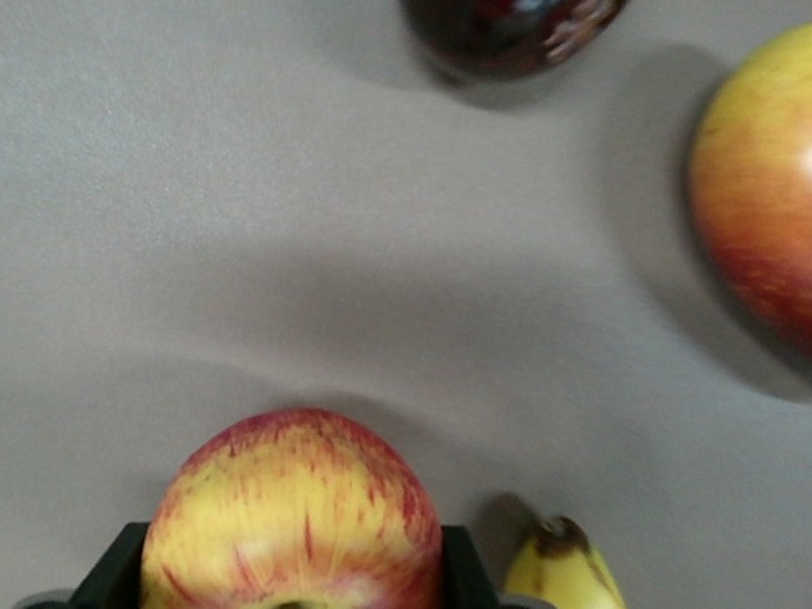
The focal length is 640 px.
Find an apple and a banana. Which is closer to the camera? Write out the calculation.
Apple: at (292, 603), depth: about 13.5 cm
Banana: at (557, 567), depth: about 18.5 cm
Depths: 13.5 < 18.5
Closer to the camera: apple
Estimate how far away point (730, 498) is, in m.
0.209
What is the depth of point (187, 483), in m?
0.138
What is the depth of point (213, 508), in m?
0.130
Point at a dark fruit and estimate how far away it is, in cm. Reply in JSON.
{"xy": [500, 5], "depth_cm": 14.2}
